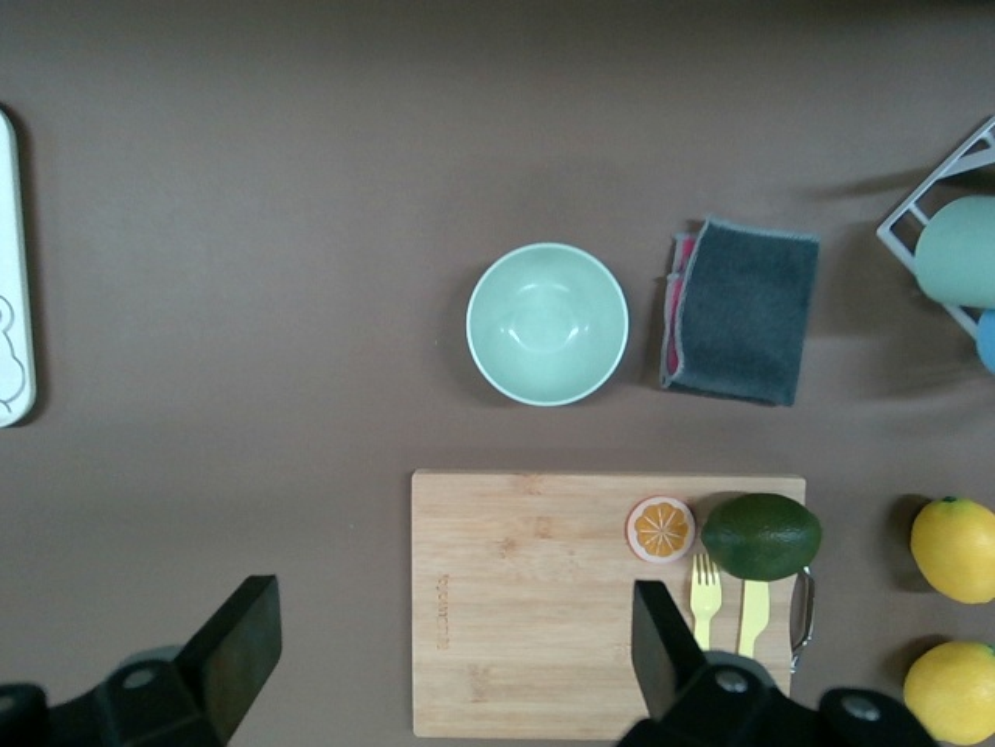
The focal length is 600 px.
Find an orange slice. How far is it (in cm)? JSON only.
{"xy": [663, 528], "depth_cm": 49.9}
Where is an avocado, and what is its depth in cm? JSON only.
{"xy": [761, 536], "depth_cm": 44.5}
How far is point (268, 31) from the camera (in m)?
0.473
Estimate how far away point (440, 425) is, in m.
0.507
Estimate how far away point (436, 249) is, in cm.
49.1
